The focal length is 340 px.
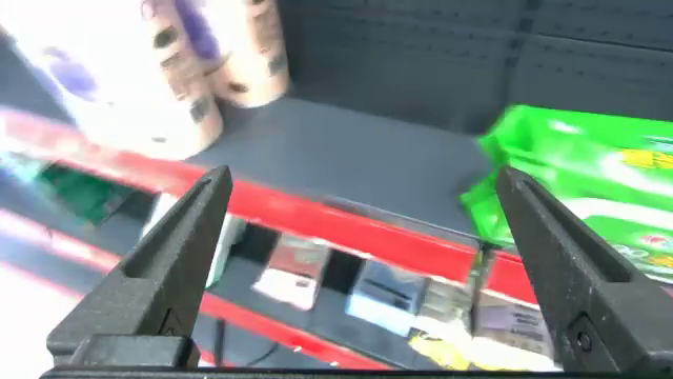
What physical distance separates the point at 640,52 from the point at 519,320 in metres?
0.42

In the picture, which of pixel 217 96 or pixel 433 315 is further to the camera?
pixel 433 315

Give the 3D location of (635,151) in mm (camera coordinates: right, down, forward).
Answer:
(174, -22, 199)

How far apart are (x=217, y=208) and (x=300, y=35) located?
1.560 feet

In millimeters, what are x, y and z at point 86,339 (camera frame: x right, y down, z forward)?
(-47, 28, 66)

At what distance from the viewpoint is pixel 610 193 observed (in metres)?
0.19

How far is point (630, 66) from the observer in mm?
413

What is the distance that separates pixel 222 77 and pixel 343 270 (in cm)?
46.0

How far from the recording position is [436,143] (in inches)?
14.44

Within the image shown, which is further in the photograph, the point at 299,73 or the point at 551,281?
the point at 299,73

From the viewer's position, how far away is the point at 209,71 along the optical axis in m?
0.39

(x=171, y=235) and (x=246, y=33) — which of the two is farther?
(x=246, y=33)

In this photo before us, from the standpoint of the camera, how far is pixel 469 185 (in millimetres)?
324

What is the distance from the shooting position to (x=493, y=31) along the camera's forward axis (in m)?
0.44

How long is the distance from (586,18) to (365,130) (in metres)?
0.29

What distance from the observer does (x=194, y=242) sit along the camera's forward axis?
9.9cm

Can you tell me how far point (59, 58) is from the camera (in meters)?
0.28
